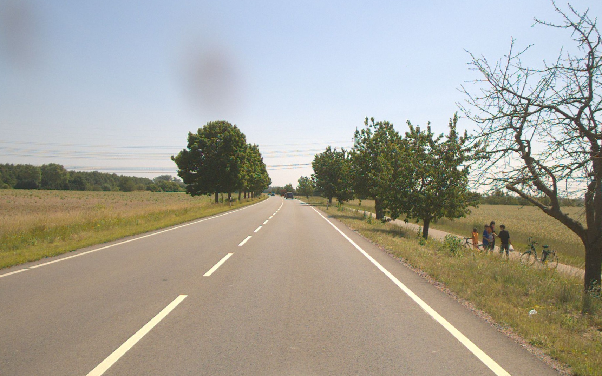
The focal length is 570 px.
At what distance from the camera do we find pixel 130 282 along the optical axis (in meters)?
9.61

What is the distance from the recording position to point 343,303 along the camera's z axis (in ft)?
26.4

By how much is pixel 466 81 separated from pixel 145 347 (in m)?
10.2

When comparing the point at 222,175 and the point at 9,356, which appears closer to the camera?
the point at 9,356

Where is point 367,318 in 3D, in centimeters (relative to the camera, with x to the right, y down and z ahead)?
(83, 155, 703)

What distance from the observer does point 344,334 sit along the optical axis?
6.19 meters

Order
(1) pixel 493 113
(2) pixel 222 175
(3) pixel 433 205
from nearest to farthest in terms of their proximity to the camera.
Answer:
1. (1) pixel 493 113
2. (3) pixel 433 205
3. (2) pixel 222 175

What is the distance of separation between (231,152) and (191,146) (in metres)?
5.35

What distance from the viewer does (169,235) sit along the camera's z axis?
2022 centimetres

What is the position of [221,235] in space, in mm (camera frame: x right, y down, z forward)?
(-2877, 1626, 20666)

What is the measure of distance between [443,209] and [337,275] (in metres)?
13.2

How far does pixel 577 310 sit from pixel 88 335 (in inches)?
259

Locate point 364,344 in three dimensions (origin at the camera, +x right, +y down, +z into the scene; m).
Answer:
(0.65, 1.53, 5.82)

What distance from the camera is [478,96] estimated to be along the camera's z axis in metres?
12.0

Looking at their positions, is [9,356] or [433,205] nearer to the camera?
[9,356]

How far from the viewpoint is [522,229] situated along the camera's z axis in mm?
31667

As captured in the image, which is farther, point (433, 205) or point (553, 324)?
point (433, 205)

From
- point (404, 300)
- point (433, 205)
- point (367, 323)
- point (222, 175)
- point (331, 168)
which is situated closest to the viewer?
point (367, 323)

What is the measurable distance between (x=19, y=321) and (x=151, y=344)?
1.99 meters

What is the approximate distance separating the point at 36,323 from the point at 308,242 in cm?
1170

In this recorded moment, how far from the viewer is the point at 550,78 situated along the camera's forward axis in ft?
35.7

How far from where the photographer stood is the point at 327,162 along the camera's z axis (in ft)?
241

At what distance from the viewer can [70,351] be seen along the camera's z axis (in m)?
5.55
